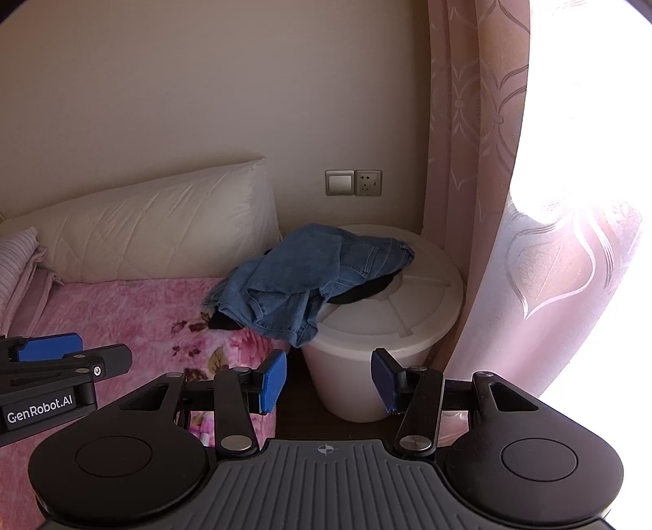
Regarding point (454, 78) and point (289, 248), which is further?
point (289, 248)

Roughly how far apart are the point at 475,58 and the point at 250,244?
73.1 centimetres

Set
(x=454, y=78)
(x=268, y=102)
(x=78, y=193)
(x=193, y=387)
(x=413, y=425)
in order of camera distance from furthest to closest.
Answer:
(x=78, y=193) → (x=268, y=102) → (x=454, y=78) → (x=193, y=387) → (x=413, y=425)

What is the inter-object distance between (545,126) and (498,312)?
0.252 m

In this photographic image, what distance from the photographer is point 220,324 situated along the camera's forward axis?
687mm

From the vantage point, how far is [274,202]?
94.8 centimetres

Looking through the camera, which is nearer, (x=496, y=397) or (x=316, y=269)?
(x=496, y=397)

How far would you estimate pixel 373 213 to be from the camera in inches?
38.09

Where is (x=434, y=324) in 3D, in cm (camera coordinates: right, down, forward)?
(24.9, 9.0, 64.8)

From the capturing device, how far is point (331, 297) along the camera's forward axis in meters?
0.663

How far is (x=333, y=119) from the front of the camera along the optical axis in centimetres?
77.6

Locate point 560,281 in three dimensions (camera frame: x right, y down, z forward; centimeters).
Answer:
(28.4, -0.4, 28.3)

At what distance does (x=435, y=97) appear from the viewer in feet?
1.946

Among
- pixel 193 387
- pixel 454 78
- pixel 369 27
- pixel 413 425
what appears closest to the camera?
pixel 413 425

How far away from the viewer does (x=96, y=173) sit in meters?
0.842

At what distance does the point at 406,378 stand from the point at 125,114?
1.092m

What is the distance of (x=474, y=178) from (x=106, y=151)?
44.78 inches

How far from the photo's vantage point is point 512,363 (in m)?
0.399

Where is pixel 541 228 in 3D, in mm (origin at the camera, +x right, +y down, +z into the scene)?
(248, -64, 276)

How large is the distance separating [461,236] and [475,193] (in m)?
0.141

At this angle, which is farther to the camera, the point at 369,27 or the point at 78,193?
the point at 78,193

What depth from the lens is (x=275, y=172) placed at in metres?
0.883

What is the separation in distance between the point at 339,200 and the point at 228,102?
1.526 feet
